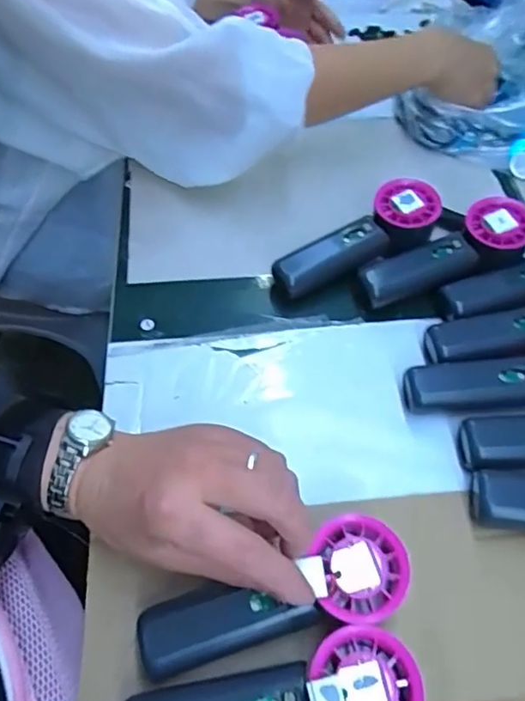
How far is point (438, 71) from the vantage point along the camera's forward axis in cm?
52.1

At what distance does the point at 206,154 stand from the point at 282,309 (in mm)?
157

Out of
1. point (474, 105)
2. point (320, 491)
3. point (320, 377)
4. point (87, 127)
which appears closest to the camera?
point (320, 491)

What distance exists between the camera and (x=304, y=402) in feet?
1.447

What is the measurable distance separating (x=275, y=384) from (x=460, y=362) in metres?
0.143

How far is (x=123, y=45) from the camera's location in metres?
0.420

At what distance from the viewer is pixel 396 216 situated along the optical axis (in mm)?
474

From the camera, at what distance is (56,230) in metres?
0.661

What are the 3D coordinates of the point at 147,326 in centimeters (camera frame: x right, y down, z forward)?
(-9.6, -2.0, 46.6)

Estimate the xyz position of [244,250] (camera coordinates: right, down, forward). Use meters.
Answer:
(-0.019, -0.108, 0.594)

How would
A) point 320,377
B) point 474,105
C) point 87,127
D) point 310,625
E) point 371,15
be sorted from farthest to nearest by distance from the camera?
1. point 371,15
2. point 474,105
3. point 87,127
4. point 320,377
5. point 310,625

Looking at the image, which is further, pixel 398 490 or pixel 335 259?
pixel 335 259

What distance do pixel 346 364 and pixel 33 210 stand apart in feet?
1.342

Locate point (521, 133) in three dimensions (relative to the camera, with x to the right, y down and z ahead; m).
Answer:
(0.272, -0.227, 0.572)

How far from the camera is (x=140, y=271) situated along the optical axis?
1.885 ft

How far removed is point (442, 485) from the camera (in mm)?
402

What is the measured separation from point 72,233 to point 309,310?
0.347 metres

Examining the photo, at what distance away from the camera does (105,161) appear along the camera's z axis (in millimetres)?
574

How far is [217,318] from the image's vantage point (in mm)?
474

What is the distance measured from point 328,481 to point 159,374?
0.503 ft

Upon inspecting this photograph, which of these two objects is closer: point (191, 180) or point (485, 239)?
point (485, 239)

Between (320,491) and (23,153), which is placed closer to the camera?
(320,491)

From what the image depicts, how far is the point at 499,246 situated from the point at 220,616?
0.351m
